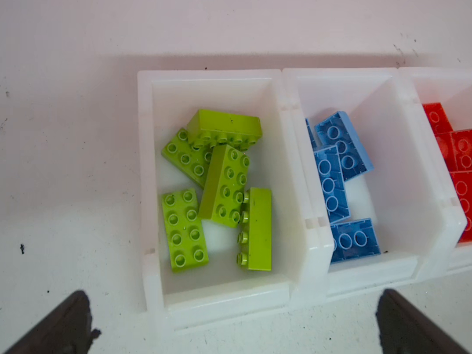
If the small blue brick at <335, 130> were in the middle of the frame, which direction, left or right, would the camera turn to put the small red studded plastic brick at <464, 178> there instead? right
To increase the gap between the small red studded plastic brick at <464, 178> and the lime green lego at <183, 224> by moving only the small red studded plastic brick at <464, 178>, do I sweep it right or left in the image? right
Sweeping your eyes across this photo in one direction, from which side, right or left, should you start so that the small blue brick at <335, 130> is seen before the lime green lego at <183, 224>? right
